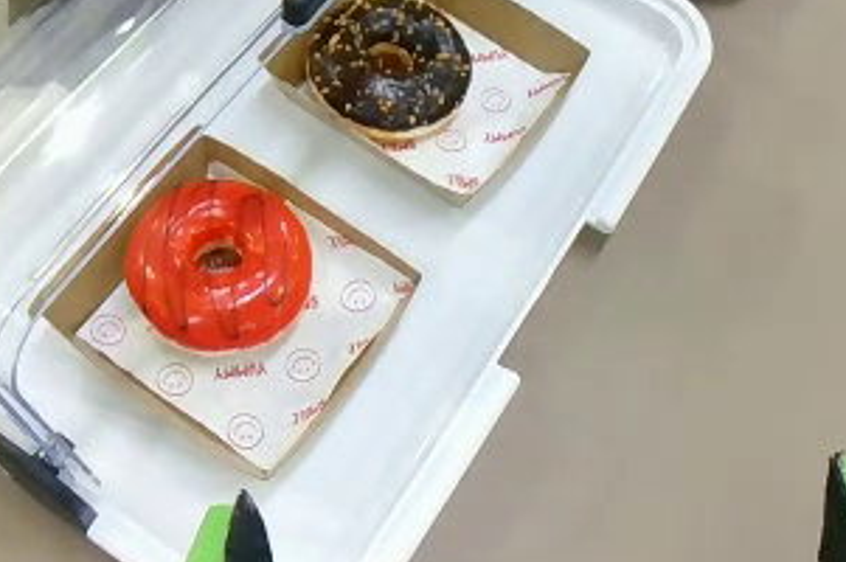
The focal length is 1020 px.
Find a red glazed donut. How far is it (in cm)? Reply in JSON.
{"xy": [217, 251], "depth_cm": 49.6}
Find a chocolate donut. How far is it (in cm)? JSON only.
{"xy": [386, 60], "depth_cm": 56.8}
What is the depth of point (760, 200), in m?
0.593
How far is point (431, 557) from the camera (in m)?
0.467
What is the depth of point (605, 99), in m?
0.598
